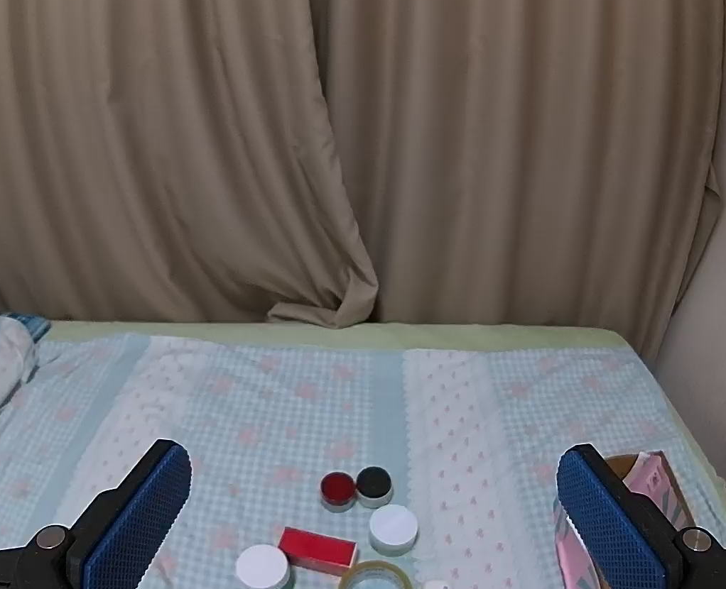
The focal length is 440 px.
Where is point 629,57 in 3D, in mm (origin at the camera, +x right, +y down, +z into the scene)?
(592, -549, 745)

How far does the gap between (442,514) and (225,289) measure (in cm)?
82.8

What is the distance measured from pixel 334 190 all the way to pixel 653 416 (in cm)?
84.9

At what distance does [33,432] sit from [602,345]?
4.590 feet

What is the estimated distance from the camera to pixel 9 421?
73.9 centimetres

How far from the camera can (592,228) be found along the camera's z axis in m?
1.011

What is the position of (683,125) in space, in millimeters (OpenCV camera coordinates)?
(746, -415, 769)

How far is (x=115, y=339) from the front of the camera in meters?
1.035

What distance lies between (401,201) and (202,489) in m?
0.739

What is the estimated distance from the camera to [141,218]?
1.036 m

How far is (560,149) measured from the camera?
0.906 m

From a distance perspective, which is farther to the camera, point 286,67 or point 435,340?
point 435,340

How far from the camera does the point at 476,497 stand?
652 millimetres

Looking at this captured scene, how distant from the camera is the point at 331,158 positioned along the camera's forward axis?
35.41 inches

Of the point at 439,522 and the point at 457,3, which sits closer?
the point at 439,522

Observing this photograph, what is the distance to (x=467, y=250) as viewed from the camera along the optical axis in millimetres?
1058

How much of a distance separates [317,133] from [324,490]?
0.689 m

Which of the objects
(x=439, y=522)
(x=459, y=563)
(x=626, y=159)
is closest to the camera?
(x=459, y=563)

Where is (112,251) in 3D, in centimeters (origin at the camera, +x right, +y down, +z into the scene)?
(-70.1, -13.0, 107.8)

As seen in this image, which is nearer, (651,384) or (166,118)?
(651,384)

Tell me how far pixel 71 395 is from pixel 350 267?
2.457 feet

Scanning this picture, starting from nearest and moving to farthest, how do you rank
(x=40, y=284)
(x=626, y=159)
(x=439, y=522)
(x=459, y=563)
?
(x=459, y=563) < (x=439, y=522) < (x=626, y=159) < (x=40, y=284)

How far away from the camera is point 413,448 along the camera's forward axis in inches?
29.56
